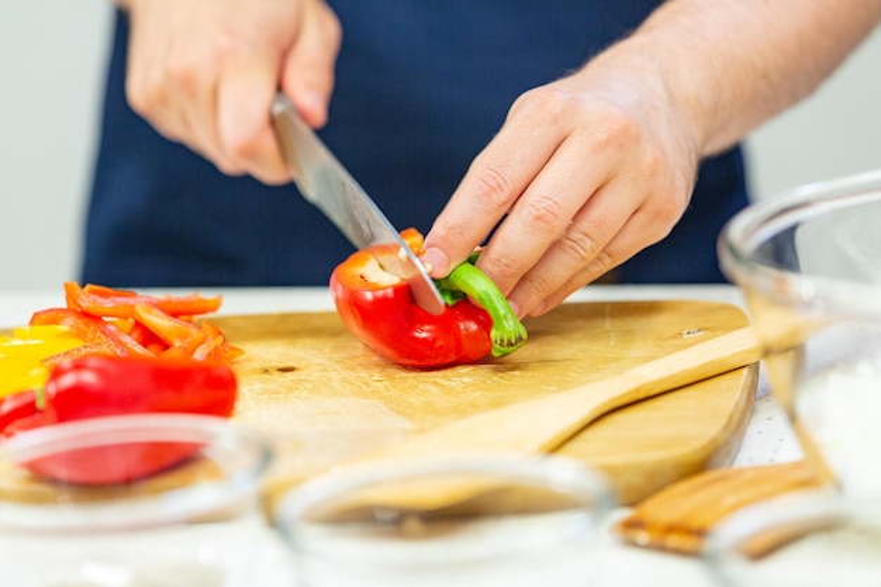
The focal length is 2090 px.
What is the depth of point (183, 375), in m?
0.935
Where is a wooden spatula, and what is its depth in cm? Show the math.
Position in the image: (555, 417)
Endpoints: (346, 507), (755, 338)
Size in the image = √((755 - 346)² + (507 - 338)²) = 443 px
Physical size ≈ 19.8 cm
Distance = focal length · physical size / size in the image = 2090 · 19.8 / 443 = 93.4 cm
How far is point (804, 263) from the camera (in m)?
0.934
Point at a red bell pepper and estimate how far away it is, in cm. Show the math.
Position in the image: (418, 327)
Endpoints: (331, 292), (525, 337)
Size in the image = √((525 - 331)² + (337 - 292)²) = 199 px
Physical size ≈ 10.2 cm
Distance = focal length · physical size / size in the image = 2090 · 10.2 / 199 = 107.1 cm
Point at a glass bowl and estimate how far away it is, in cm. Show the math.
Position in the image: (446, 522)
Endpoints: (280, 528), (604, 517)
Size in the image = √((604 - 280)² + (528 - 517)²) = 324 px
Physical size ≈ 11.2 cm
Distance = focal length · physical size / size in the image = 2090 · 11.2 / 324 = 72.2 cm
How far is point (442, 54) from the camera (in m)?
1.352
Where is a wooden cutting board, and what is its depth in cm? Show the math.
Position in the image: (555, 355)
Endpoints: (242, 389), (753, 393)
Size in the image = √((753 - 242)² + (393 - 389)²) = 511 px
Physical size ≈ 25.1 cm
Distance = focal length · physical size / size in the image = 2090 · 25.1 / 511 = 102.7 cm
